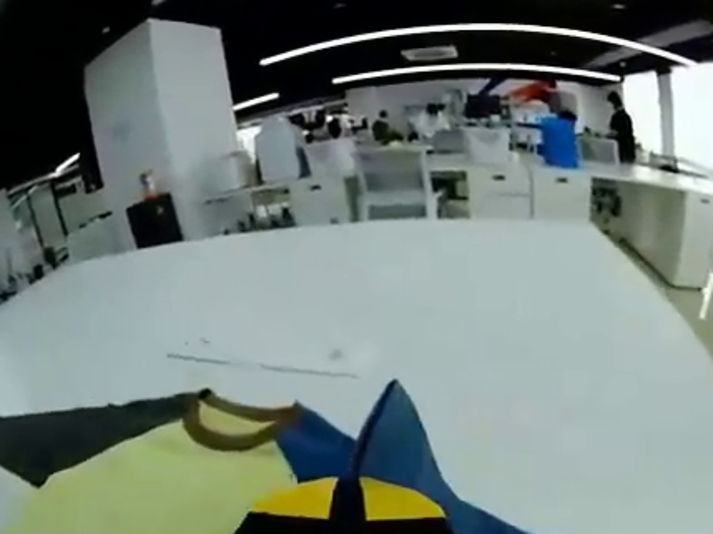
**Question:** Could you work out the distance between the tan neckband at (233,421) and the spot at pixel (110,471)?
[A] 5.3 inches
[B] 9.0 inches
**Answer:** A

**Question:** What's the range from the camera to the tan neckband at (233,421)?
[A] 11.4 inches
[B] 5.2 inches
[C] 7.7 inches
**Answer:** A

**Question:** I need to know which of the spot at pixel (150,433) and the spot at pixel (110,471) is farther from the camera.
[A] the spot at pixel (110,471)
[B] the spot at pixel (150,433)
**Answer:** B

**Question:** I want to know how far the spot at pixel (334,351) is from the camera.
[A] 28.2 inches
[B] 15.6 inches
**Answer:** B

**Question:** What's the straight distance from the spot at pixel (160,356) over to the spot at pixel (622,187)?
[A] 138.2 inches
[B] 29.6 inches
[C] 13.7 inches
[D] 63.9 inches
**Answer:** A

